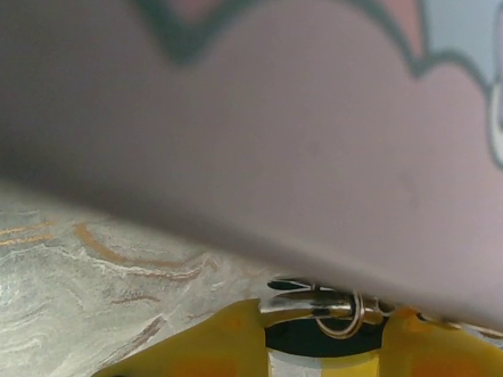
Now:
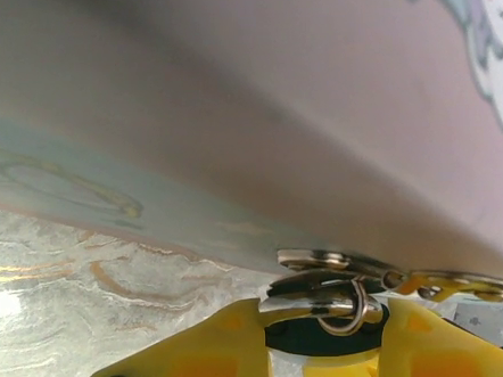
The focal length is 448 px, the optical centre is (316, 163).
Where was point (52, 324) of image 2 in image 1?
[33, 299]
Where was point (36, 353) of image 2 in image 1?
[16, 334]
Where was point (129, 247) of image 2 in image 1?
hidden
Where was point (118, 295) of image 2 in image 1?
[112, 263]
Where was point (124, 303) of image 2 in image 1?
[120, 272]
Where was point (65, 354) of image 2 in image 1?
[52, 334]
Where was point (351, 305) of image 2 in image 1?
moved
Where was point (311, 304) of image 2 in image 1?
moved
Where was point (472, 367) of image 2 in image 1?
on the gripper
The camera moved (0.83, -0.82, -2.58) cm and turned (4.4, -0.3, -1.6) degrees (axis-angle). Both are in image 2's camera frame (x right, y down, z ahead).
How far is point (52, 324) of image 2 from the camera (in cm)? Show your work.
In image 1: (33, 299)
Lens distortion: small
With the camera's turn undone = (33, 299) rotated by (-4.4, 0.3, 1.6) degrees = (25, 329)
Disparity in x = 25 - 52 = -27 px
Pixels from centre = 25 - 316 = -291 px
Depth = (focal length · move right - pixels from centre · move ahead) / disparity = (448 · 0.83 - (-291) · (-2.58)) / (-27) = (371.84 - 750.78) / (-27) = -378.94 / (-27) = 14.0 cm
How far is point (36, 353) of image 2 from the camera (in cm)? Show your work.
In image 1: (16, 334)
Lens distortion: small
With the camera's turn undone = (16, 334) rotated by (-4.4, 0.3, 1.6) degrees = (4, 365)
Disparity in x = 4 - 36 = -32 px
Pixels from centre = 4 - 316 = -312 px
Depth = (focal length · move right - pixels from centre · move ahead) / disparity = (448 · 0.83 - (-312) · (-2.58)) / (-32) = (371.84 - 804.96) / (-32) = -433.12 / (-32) = 13.5 cm
